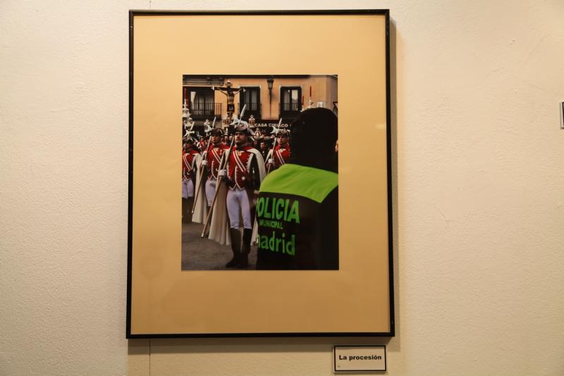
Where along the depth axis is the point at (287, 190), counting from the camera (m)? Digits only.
0.662
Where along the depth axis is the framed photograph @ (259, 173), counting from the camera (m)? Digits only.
0.666
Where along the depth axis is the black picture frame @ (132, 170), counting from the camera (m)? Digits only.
0.662
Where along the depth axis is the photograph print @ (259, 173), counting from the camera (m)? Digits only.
0.665
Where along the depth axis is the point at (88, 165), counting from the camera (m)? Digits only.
0.681
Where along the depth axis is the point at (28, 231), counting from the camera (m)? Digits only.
0.679
